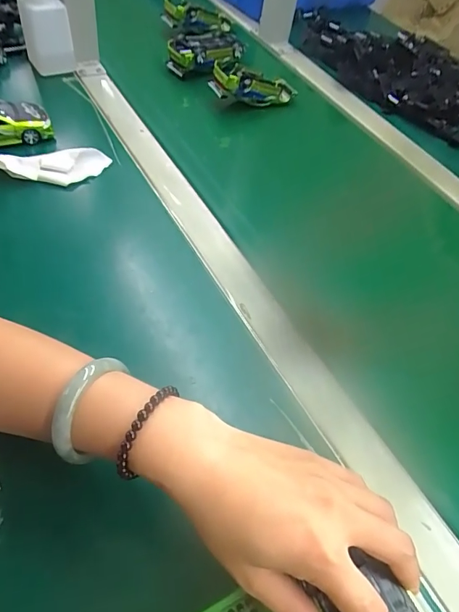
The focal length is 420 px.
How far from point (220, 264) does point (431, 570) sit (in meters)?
0.32

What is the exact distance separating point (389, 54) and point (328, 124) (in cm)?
17.3

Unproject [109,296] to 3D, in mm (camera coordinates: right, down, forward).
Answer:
(-117, -9, 407)

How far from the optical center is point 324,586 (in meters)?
0.19

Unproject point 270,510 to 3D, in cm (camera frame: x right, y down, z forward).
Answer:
(2.0, 10.0, 20.2)

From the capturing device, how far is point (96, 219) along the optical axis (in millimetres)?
455

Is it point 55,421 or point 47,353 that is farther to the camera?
point 47,353

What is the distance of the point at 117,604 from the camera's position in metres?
0.25

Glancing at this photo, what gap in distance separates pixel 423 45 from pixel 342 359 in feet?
1.81

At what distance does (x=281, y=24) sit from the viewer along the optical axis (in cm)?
76.9

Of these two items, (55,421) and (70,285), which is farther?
(70,285)

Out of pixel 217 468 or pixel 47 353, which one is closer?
pixel 217 468

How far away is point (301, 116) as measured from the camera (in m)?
0.65

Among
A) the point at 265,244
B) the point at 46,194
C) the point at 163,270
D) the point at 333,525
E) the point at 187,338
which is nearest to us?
the point at 333,525

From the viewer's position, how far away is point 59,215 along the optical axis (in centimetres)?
45.5

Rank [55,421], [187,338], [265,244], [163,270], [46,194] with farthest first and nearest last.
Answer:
[265,244] > [46,194] > [163,270] > [187,338] > [55,421]

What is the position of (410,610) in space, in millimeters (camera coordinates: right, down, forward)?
(98, 164, 224)

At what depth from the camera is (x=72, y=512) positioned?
281 millimetres

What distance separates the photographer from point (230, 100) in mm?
613

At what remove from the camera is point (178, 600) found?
10.16 inches

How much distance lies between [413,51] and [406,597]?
2.530 feet

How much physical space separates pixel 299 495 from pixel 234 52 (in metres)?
0.65

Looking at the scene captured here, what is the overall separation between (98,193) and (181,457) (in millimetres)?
351
